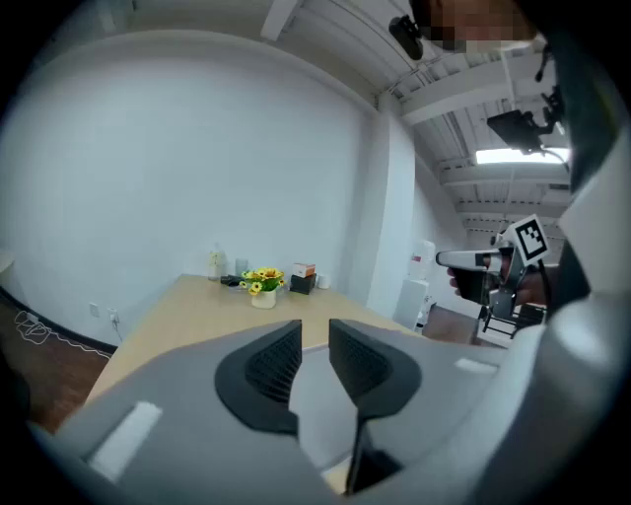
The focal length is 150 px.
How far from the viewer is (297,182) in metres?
1.002

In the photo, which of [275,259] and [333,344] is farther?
[275,259]

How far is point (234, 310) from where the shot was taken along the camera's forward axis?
1.691 ft

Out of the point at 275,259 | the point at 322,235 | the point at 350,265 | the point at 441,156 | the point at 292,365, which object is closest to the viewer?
the point at 292,365

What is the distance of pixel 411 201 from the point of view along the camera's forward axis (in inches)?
55.82

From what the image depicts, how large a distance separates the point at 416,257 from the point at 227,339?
1.973m

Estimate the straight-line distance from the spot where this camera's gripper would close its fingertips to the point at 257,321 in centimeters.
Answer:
47.6

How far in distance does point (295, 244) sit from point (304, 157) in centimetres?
65.4

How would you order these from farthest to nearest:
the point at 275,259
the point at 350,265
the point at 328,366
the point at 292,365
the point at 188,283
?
the point at 350,265 → the point at 275,259 → the point at 188,283 → the point at 328,366 → the point at 292,365

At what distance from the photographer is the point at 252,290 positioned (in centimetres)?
53.8

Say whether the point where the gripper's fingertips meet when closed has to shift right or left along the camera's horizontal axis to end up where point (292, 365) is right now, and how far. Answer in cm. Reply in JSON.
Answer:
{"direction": "left", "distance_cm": 2.5}

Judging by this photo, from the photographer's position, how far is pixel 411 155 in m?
1.405

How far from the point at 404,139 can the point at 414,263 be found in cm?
148.3

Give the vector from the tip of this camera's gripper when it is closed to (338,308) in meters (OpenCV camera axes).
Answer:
(0.113, 0.247, 0.635)

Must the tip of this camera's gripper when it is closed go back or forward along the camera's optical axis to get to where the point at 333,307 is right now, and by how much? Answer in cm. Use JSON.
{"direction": "forward", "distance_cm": 63.9}

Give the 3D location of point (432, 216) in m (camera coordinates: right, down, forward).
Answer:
(2.067, -0.611, 2.204)

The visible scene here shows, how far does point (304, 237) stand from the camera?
108.3 centimetres

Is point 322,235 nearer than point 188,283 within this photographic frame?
No

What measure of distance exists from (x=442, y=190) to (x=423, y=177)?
103.1 centimetres

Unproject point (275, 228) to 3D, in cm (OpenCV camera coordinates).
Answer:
(-26.6, -15.1, 96.7)

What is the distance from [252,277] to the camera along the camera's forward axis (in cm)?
57.5

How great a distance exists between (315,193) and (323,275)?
616 mm

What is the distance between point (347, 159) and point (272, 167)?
2.360ft

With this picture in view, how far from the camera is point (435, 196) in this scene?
7.327 feet

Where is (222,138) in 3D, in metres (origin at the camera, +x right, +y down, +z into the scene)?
(-0.571, -0.691, 0.694)

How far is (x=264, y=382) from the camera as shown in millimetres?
64

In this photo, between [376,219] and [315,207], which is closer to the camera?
[315,207]
